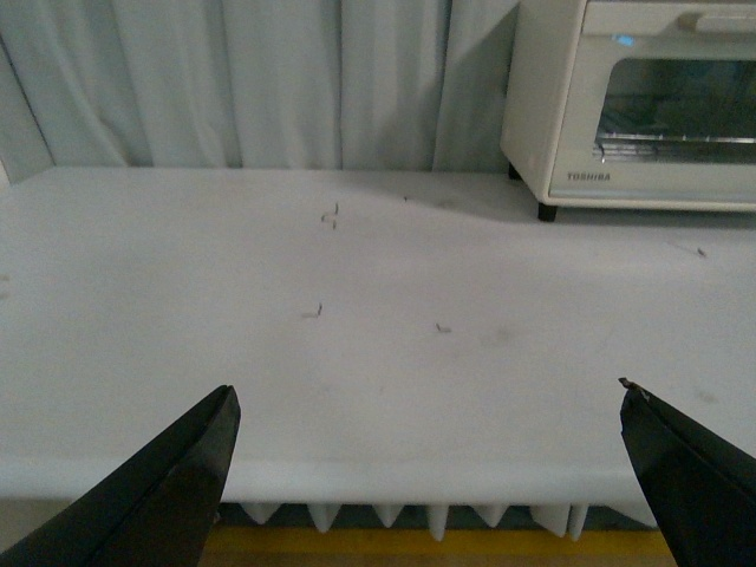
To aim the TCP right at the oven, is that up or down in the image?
Up, in the image.
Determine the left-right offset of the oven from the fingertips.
About 18.5 cm to the right.
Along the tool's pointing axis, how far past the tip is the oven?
About 39.7 cm, forward only.
